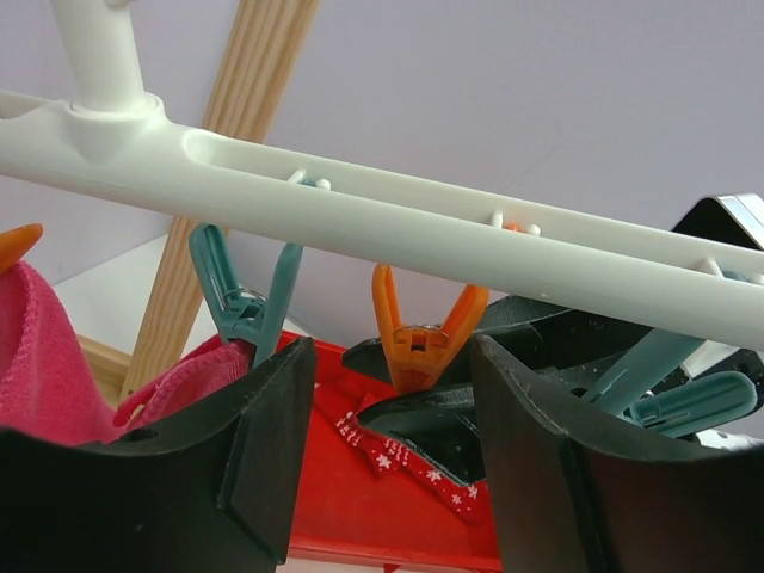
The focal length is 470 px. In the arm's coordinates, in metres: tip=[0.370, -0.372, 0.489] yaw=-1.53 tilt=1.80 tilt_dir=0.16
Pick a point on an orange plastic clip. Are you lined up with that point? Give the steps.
Orange plastic clip: pixel (417, 334)
Going straight down, the gripper lands at: (391, 347)
Error right in the picture: about 0.006 m
Error up in the picture: about 0.001 m
Picture right, in the arm's axes = (cos(yaw), sin(yaw)) = (cos(-1.53), sin(-1.53)) = (0.041, -0.999)
Picture up, in the arm's axes = (-sin(yaw), cos(yaw)) = (0.999, 0.041)
Move = error right * picture right + error up * picture up = 0.006 * (0.041, -0.999) + 0.001 * (0.999, 0.041) = (0.001, -0.006) m
Target = tip + move = (0.370, -0.372) + (0.001, -0.006) = (0.371, -0.378) m
Length of the move = sqrt(0.001^2 + (-0.006)^2) = 0.006 m
Lined up (within 0.02 m)? 0.006 < 0.02, so yes
